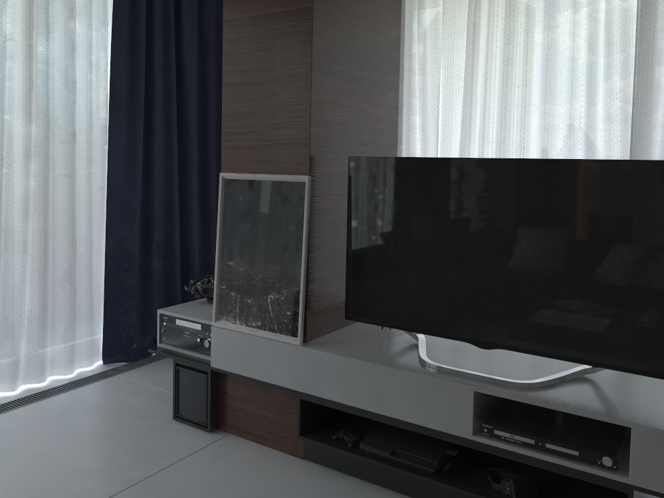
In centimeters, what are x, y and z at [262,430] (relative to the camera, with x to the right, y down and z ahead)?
(-31, 80, 271)

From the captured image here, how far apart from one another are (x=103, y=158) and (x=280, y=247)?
5.30 ft

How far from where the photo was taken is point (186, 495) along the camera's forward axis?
2311 millimetres

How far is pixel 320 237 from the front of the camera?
254 centimetres

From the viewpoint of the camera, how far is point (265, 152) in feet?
8.32

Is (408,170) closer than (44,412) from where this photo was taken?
Yes

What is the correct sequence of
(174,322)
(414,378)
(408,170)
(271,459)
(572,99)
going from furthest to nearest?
(572,99) → (174,322) → (271,459) → (408,170) → (414,378)

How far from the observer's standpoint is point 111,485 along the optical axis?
2368 mm

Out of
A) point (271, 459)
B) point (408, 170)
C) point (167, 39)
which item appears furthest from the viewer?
point (167, 39)

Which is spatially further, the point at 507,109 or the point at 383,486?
the point at 507,109

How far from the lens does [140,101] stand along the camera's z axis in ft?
11.9

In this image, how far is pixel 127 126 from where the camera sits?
362cm

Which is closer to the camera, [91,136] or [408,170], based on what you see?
[408,170]

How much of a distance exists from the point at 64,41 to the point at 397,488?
9.30 ft

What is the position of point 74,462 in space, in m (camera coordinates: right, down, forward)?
(-1.06, 0.88, 2.54)

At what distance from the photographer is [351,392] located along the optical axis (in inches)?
92.8

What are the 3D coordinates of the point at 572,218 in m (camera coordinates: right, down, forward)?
(0.82, -0.10, 2.03)

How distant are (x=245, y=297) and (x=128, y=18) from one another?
2.07 metres

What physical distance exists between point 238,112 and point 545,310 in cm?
151

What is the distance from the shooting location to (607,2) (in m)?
3.04

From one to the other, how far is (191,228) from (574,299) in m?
2.76

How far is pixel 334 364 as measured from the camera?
2387mm

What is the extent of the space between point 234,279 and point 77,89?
1.64m
